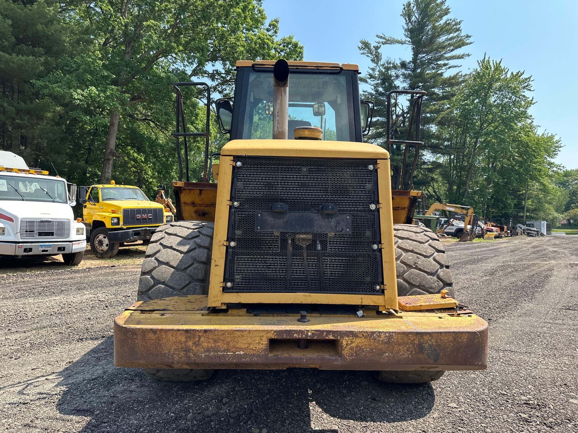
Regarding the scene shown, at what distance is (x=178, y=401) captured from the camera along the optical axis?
2.90 meters

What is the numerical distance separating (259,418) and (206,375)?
67 cm

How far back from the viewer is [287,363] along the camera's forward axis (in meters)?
2.29

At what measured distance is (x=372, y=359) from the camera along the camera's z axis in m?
2.27

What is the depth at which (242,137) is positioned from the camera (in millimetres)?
3779

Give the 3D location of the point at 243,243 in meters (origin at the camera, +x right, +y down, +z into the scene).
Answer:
(-0.31, 0.19, 2.69)

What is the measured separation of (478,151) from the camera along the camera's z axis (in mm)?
41625

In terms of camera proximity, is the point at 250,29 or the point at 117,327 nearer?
the point at 117,327

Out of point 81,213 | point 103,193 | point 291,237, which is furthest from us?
point 81,213

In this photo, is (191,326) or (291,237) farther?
(291,237)

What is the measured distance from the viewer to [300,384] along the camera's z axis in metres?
3.24

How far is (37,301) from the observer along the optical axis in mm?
6211

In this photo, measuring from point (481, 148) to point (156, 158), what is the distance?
34.3 meters

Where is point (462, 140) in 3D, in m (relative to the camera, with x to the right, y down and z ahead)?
(18.51, -8.14, 41.19)

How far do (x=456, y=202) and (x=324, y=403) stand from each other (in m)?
43.0

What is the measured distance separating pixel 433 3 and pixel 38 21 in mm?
32343

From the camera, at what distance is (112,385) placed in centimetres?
318

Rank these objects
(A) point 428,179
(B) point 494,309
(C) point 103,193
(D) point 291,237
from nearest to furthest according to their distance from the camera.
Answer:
(D) point 291,237 → (B) point 494,309 → (C) point 103,193 → (A) point 428,179

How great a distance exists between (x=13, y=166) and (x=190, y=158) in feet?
48.2

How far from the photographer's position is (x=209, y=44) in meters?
20.0

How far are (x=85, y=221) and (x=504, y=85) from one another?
4253 centimetres

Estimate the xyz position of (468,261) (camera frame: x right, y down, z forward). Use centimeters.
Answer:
(606, 153, 1305)

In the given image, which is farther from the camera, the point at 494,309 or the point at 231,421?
the point at 494,309
